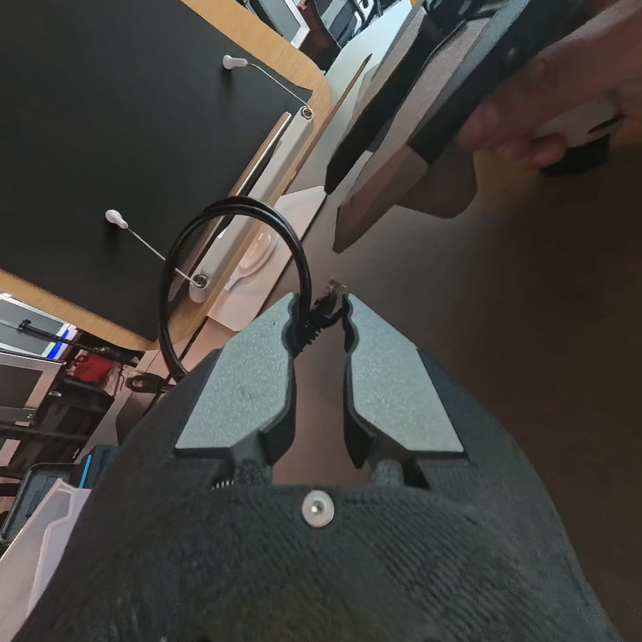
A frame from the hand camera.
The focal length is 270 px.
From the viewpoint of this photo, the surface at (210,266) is 0.22 metres away.
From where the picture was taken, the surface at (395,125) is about 0.12 metres away.
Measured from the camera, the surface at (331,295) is 0.15 metres away.
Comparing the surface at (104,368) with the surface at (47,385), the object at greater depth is the surface at (104,368).
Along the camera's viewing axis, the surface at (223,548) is 0.05 metres out.
